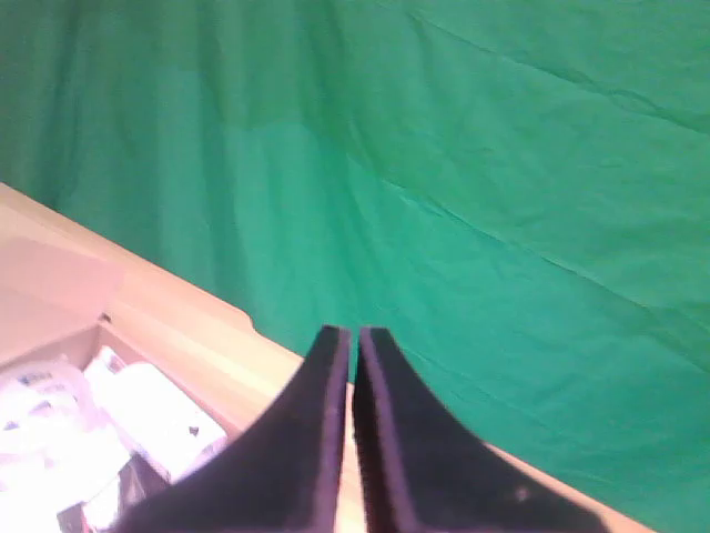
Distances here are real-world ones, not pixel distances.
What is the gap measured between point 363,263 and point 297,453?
0.881m

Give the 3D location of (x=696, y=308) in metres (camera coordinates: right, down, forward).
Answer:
(0.475, 0.086, 0.763)

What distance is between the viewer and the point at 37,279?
617 mm

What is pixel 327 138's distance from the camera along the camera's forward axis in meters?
0.907

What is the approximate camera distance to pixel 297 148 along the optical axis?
2.987 feet

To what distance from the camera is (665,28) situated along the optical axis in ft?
2.319

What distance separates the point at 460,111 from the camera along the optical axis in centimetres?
81.7

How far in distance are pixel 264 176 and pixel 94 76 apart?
36.1 cm

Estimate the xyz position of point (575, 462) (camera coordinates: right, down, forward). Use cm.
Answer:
(34.8, 33.9, 86.2)

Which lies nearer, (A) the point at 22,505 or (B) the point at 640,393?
(A) the point at 22,505

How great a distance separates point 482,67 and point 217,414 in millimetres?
589

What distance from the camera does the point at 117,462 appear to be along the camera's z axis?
19.21 inches

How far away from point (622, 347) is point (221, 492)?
2.836 ft

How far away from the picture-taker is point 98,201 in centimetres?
103.3

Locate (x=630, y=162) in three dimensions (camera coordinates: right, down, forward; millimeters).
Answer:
(386, -116, 765)

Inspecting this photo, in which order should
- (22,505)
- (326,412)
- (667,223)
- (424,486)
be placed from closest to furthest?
(424,486) < (326,412) < (22,505) < (667,223)

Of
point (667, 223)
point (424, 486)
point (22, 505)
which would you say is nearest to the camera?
point (424, 486)

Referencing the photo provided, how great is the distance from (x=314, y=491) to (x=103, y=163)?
1.075 metres

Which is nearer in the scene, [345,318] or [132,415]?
[132,415]

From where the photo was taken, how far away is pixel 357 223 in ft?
3.073

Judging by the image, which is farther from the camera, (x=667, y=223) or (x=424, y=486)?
(x=667, y=223)

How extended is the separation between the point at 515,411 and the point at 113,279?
63.2 cm

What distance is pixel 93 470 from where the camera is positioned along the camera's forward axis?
0.480 meters
